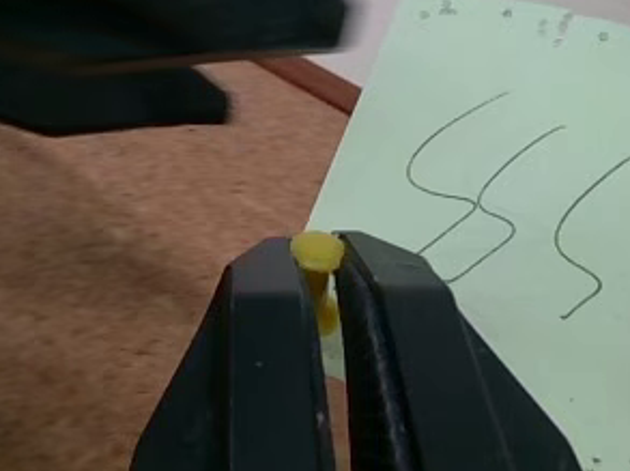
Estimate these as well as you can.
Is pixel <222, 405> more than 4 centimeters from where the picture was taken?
yes
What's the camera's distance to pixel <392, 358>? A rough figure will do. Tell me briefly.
Roughly 7 centimeters from the viewpoint.
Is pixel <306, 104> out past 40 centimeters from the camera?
no
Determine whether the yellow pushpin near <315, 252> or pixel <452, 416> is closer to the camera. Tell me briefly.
Closer: pixel <452, 416>
